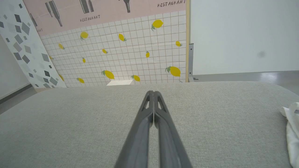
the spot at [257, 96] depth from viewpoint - 310 mm
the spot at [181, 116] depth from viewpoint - 272 mm
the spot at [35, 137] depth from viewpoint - 273 mm
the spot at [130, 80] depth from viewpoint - 1046 mm
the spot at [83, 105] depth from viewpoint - 369 mm
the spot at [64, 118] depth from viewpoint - 323 mm
